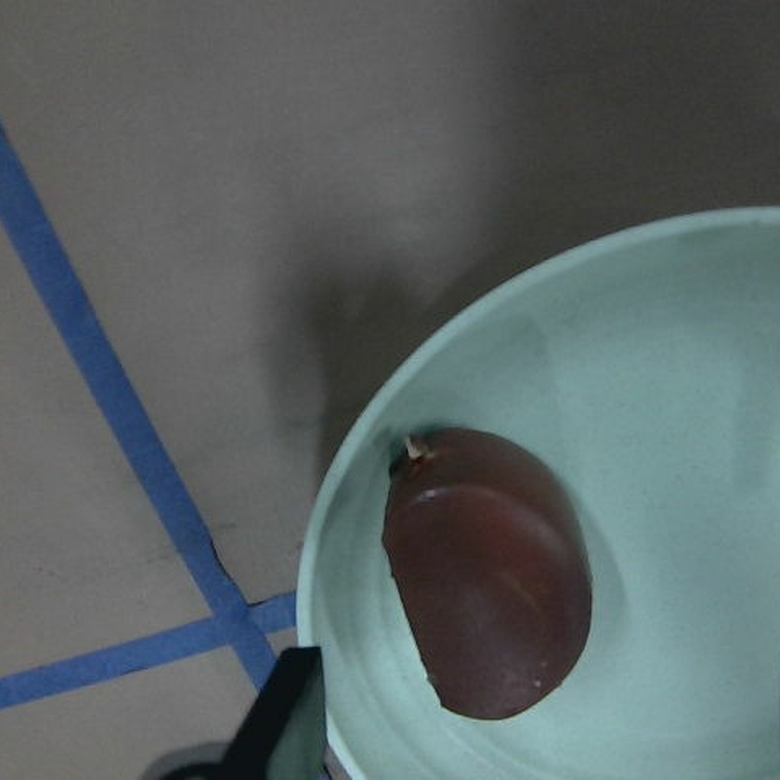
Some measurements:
Q1. left shift needed to align gripper with the reddish-brown bun at (488, 593)?
Options: Yes | No
A1. Yes

Q2. Tell me whether the hand should shift up or down, as the wrist camera sees it, to point at the reddish-brown bun at (488, 593).
Options: down | up
A2. up

